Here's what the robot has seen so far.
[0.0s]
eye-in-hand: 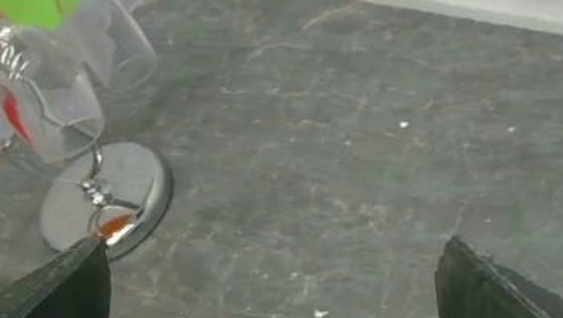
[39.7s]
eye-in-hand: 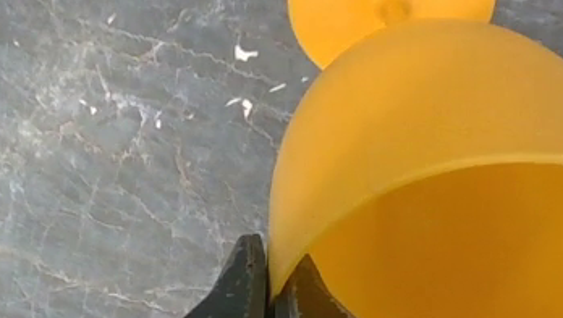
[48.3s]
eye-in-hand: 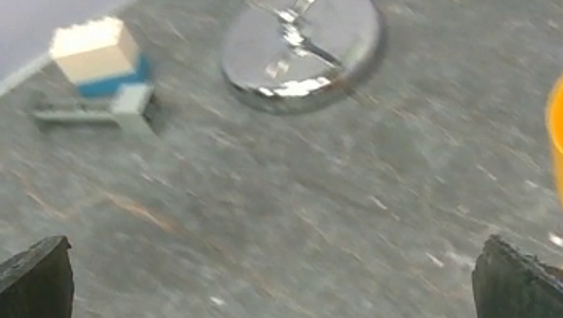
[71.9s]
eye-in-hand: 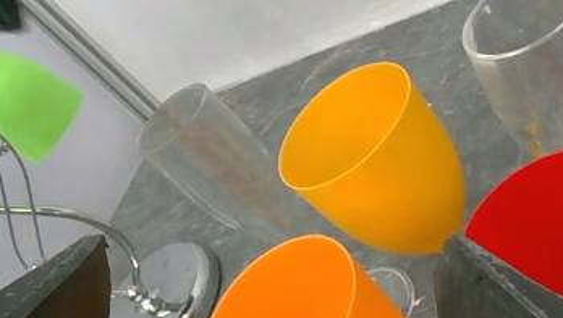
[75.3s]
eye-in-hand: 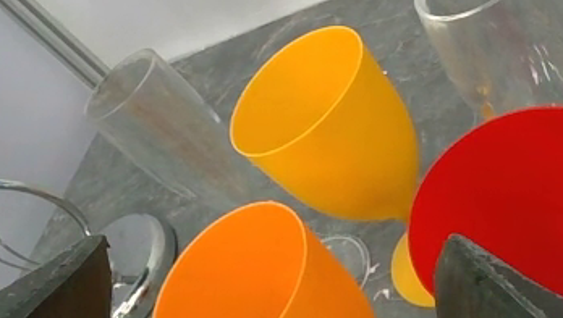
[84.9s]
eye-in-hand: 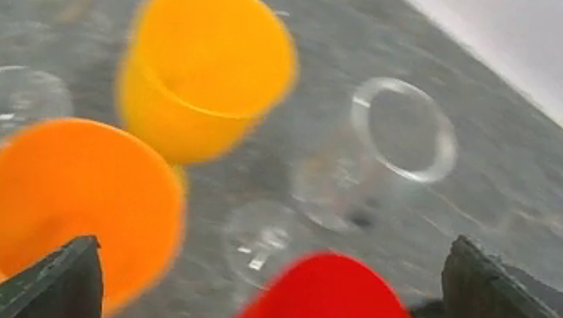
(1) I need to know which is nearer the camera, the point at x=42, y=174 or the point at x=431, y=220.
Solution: The point at x=42, y=174.
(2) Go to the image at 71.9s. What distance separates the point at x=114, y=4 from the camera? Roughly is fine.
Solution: 36 in.
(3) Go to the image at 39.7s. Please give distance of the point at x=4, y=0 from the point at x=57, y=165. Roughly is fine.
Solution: 3 in.
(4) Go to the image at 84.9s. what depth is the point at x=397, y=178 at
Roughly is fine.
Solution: 14 in.
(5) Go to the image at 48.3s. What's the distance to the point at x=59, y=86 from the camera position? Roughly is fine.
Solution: 27 in.
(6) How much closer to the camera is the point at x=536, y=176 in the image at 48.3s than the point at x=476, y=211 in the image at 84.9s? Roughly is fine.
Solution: 5 in.
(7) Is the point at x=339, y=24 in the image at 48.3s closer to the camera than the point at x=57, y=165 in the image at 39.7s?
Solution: No.
